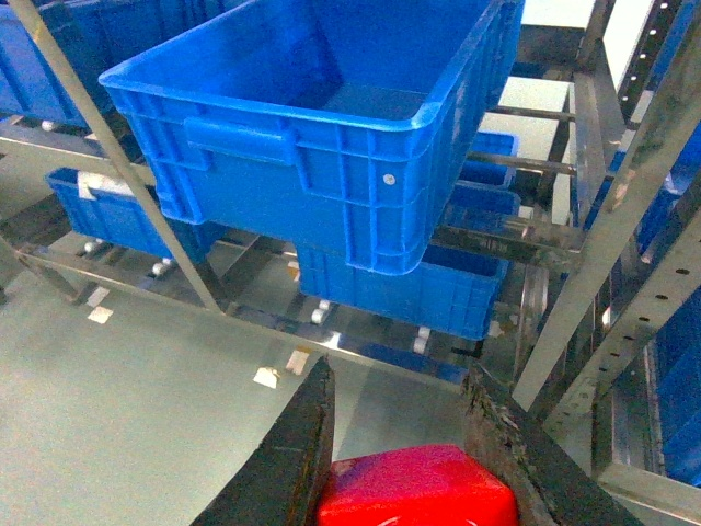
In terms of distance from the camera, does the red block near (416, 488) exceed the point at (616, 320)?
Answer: Nope
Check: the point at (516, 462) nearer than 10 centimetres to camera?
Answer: Yep
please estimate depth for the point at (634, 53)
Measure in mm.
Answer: The camera is 894 millimetres from the point at (634, 53).
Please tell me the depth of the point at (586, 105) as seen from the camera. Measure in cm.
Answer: Looks like 82.3 centimetres.
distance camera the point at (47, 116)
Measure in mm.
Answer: Looks like 732 millimetres.
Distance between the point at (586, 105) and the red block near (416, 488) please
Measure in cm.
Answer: Somewhere around 93.4 centimetres.
